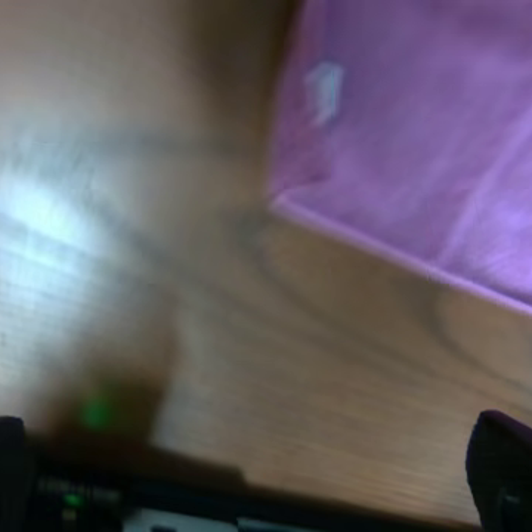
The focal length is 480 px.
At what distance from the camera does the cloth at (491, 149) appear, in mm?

236

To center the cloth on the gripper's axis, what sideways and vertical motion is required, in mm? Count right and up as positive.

[125, 20]

